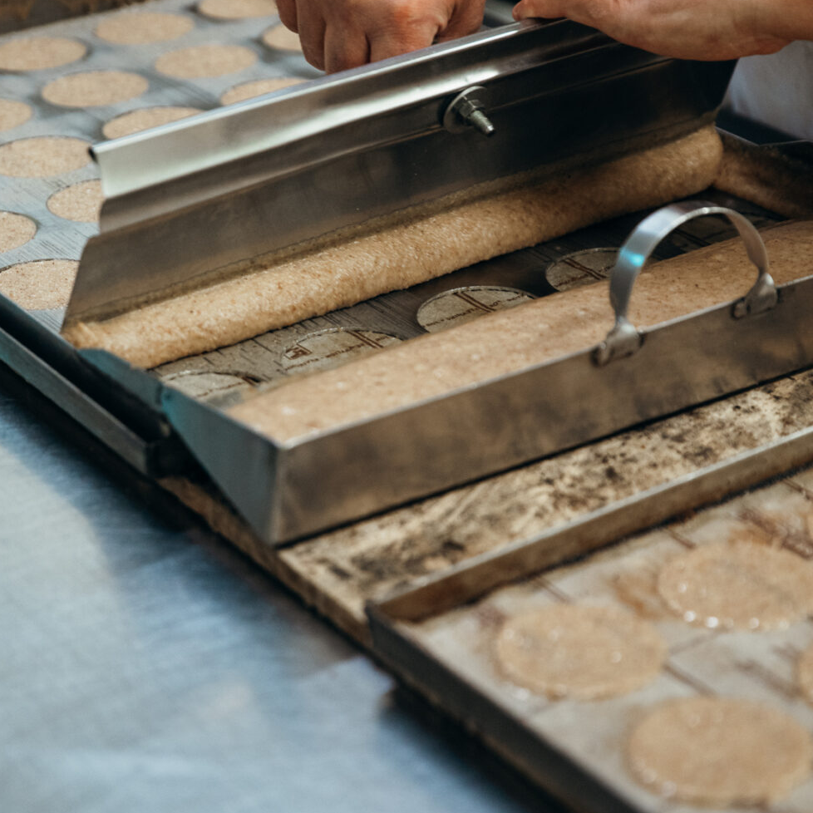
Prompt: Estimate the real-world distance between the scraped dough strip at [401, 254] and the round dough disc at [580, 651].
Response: Approximately 307 millimeters

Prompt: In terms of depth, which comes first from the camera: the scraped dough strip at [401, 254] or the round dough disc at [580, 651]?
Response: The round dough disc

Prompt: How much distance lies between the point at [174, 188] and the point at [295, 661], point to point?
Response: Approximately 245 millimeters

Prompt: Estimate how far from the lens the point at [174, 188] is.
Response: Approximately 1068 millimeters

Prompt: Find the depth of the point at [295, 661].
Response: Approximately 946 millimeters

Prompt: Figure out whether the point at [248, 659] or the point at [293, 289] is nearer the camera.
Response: The point at [248, 659]

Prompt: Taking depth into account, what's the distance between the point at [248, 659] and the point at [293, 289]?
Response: Approximately 246 millimeters

